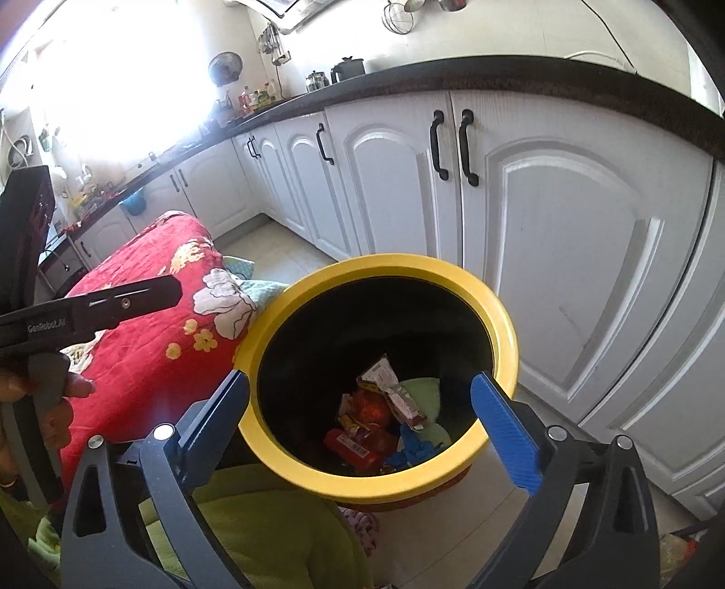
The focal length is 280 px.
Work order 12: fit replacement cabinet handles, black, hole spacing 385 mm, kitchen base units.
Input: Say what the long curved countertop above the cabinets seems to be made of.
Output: It seems to be made of dark, polished stone.
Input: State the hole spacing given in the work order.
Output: 385 mm
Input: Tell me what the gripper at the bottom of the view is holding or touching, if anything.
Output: Its open jaws overlap the yellow rim in view, but they don't appear to be gripping anything.
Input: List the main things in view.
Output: Yellow-rimmed bin, wrappers, white cabinets, dark countertop, red floral cloth, green fabric, pots, fan, gripper, hand
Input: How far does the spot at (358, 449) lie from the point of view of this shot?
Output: ~0.321 metres
